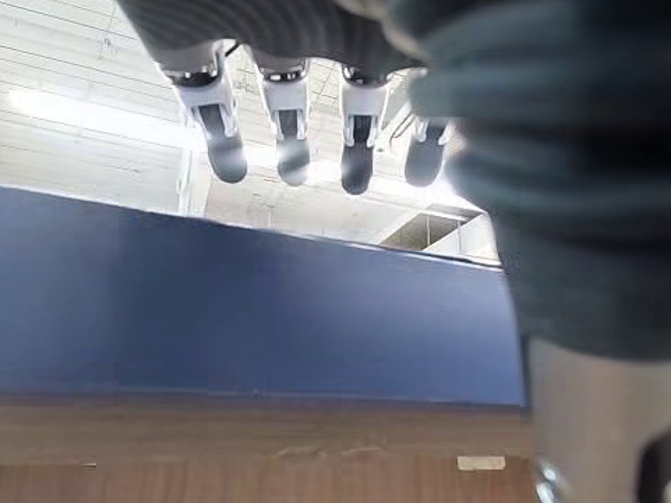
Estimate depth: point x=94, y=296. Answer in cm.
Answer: ~8.9 cm
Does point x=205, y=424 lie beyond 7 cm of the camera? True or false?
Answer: true
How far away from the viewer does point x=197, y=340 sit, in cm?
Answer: ~9.4 cm
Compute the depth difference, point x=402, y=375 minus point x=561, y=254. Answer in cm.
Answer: ~5.0 cm
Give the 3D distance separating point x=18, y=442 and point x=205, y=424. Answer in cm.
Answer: ~4.0 cm
